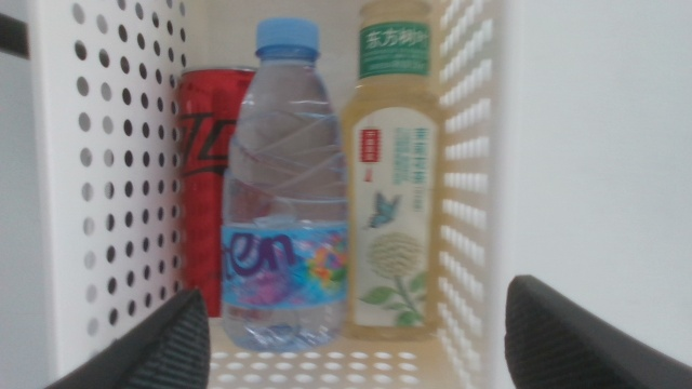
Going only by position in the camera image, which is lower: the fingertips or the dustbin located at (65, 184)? The fingertips.
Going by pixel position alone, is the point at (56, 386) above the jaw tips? Nope.
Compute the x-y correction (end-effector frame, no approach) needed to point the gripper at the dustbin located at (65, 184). 11.9 cm left, 0.3 cm up.
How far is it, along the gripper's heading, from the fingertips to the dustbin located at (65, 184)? Approx. 9.1 cm.
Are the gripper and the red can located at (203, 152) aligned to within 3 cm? Nope.
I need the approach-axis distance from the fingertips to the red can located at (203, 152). Approx. 16.5 cm.
